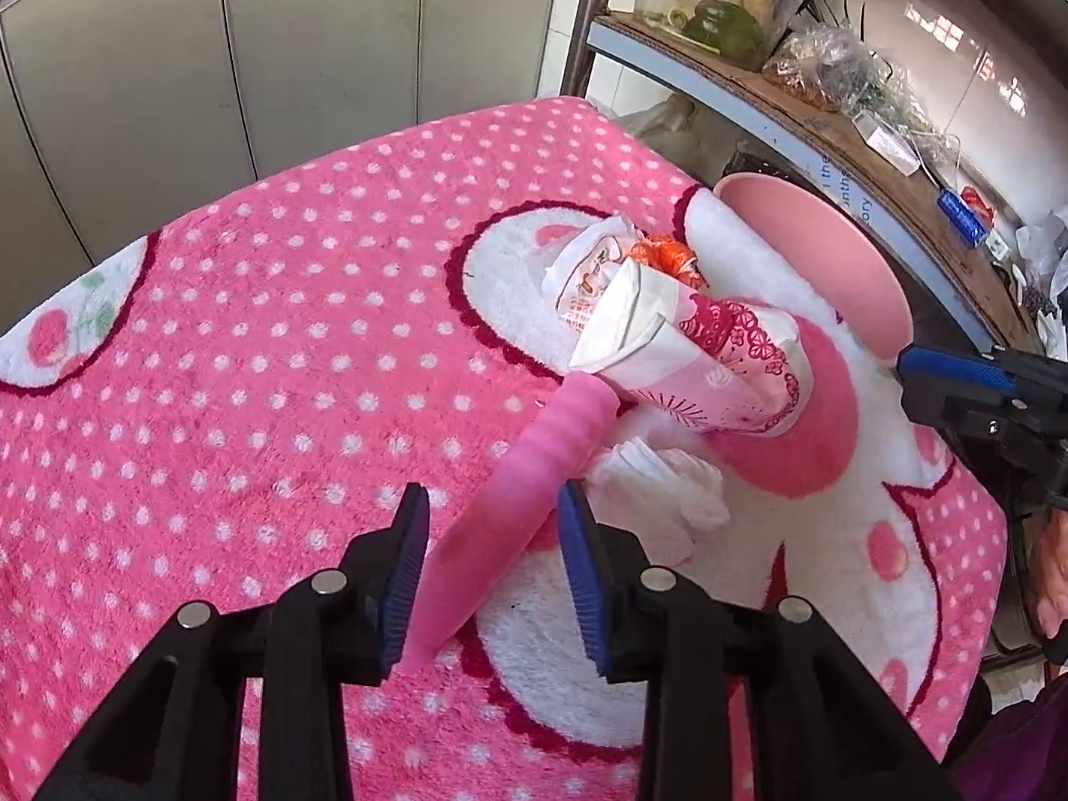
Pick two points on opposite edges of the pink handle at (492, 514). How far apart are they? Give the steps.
Actual size ≈ 2.2 cm
Opposite edges: (471, 498), (529, 542)
Apparent size = sqrt((529 - 471)^2 + (542 - 498)^2) = 73 px
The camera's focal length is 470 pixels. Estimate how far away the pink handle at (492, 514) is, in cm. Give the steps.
Distance from the camera = focal length * actual size / apparent size = 470 * 2.2 / 73 = 14.2 cm
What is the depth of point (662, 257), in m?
0.170
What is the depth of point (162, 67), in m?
0.487
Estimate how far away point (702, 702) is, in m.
0.048
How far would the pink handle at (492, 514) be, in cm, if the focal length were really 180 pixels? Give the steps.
Distance from the camera = focal length * actual size / apparent size = 180 * 2.2 / 73 = 5.4 cm
